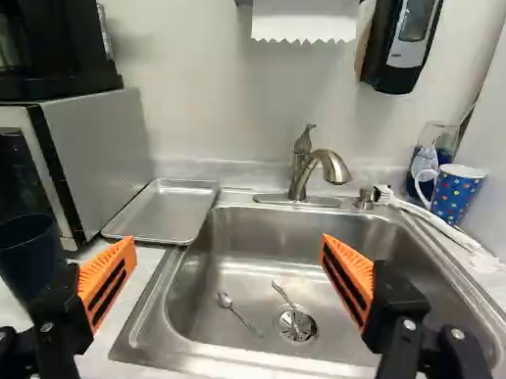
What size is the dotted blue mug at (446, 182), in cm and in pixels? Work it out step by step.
Actual span ≈ 12.8 cm
Edge pixels: (430, 211), (457, 165)
Apparent span = √((457 - 430)² + (211 - 165)²) = 53 px
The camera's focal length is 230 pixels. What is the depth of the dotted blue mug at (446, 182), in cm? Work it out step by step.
Depth = focal length × actual span / apparent span = 230 × 12.8 / 53 = 55.5 cm
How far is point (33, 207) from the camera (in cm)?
44.0
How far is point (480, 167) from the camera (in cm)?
54.5
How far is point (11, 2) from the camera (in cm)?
42.8
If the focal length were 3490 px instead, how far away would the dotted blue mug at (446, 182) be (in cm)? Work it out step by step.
Depth = focal length × actual span / apparent span = 3490 × 12.8 / 53 = 842.9 cm
